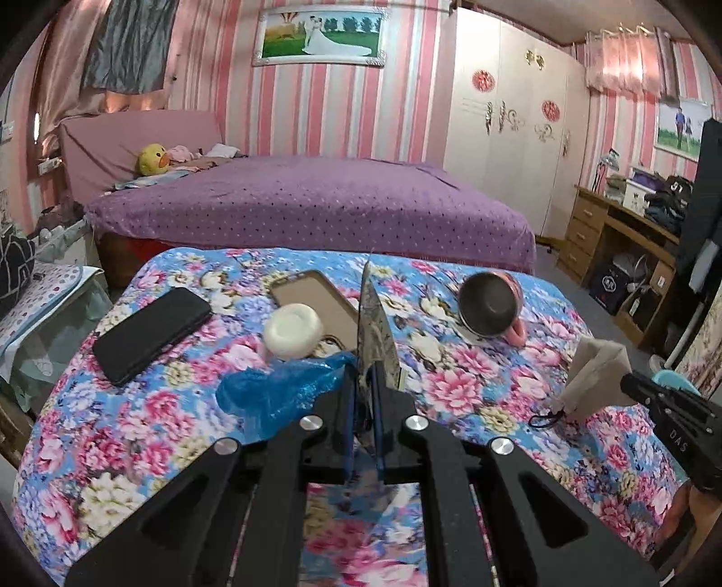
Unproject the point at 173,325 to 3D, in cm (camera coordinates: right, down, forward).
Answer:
(-20.9, 3.2, 25.6)

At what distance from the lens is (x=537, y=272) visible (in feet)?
5.932

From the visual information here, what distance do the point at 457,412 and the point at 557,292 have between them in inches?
14.08

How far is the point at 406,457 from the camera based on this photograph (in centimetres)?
6.5

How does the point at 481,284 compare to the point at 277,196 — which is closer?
the point at 481,284

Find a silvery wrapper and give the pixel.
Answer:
(377, 325)

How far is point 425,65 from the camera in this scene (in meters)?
2.050

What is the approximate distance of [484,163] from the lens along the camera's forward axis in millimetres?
2068

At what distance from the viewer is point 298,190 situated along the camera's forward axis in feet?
3.185

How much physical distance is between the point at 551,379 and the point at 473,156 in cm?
232.9

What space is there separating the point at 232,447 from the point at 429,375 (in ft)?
0.747

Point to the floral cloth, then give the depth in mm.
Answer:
[451,384], 251 mm

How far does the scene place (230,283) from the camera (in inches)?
13.64

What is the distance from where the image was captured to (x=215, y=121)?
2208mm

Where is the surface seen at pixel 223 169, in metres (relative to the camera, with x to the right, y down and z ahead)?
(-0.888, -0.816, 1.491)

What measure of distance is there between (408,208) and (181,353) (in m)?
0.862

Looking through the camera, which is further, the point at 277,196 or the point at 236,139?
the point at 236,139

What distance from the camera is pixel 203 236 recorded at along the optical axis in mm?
923

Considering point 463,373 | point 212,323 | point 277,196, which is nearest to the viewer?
point 463,373
